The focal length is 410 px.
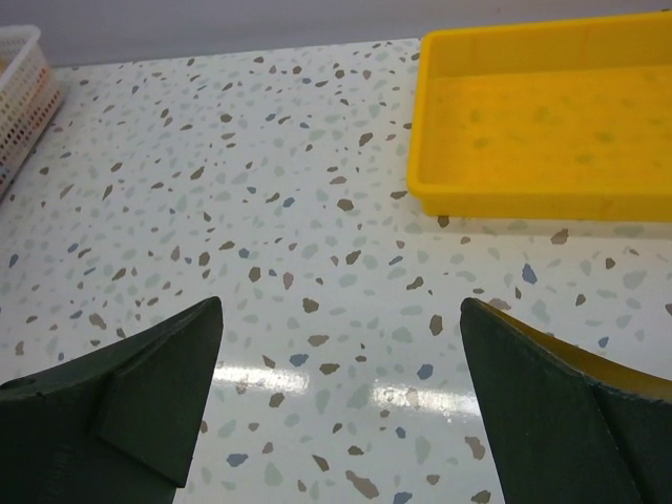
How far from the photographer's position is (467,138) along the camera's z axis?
0.490 meters

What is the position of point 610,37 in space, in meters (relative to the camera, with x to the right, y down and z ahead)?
(0.303, -0.252, 0.465)

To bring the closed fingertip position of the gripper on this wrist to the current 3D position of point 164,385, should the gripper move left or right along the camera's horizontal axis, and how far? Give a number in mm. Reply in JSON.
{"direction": "left", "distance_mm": 43}

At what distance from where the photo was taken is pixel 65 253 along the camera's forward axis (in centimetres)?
53.2

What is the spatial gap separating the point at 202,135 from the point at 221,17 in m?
0.228

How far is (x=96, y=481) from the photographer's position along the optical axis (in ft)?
0.246

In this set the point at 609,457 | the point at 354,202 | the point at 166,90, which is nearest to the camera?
the point at 609,457

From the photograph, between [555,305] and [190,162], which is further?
[190,162]

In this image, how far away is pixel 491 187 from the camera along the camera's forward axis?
381 millimetres

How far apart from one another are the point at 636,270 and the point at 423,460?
0.262 meters

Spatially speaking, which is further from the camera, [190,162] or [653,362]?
[190,162]

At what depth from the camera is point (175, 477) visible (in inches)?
4.27

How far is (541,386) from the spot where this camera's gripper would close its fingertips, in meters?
0.075

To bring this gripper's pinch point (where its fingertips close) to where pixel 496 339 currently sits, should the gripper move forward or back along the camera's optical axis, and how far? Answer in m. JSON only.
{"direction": "back", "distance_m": 0.034}

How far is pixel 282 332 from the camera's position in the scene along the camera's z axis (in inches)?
16.53

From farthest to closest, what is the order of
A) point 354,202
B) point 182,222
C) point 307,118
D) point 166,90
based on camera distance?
point 166,90 → point 307,118 → point 182,222 → point 354,202

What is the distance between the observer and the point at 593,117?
0.468 meters

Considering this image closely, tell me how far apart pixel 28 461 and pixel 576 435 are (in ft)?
0.298

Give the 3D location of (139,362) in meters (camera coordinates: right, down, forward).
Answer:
(-0.044, 0.023, 0.089)

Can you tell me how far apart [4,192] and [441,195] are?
0.647 m

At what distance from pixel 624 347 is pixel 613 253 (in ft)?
0.301

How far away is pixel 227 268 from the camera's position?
0.472 metres

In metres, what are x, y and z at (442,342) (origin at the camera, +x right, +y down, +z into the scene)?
(0.091, 0.078, 0.384)

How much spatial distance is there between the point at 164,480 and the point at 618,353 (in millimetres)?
374

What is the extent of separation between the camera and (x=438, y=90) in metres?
0.535

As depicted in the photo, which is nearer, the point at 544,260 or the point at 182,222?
the point at 544,260

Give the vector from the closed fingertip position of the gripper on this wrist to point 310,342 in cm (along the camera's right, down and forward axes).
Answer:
(-3.2, 6.6, 26.0)
